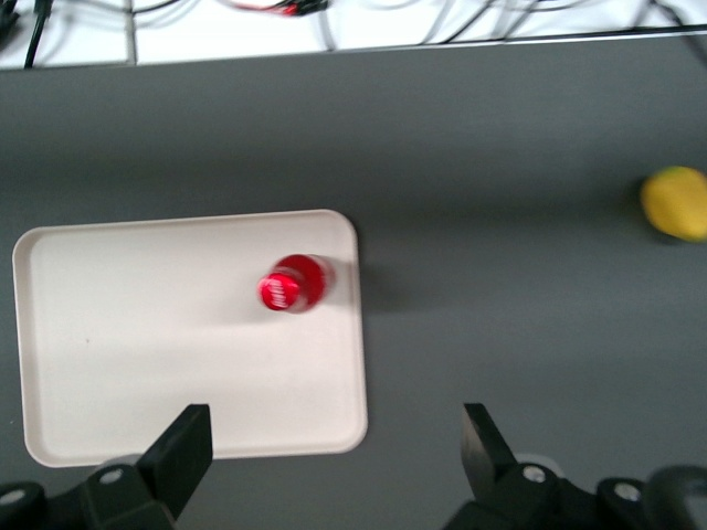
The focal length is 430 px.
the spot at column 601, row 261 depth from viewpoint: 0.477 m
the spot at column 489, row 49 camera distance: 0.475 m
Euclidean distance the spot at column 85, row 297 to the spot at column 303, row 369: 0.256 m
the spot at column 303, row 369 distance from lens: 0.474 m
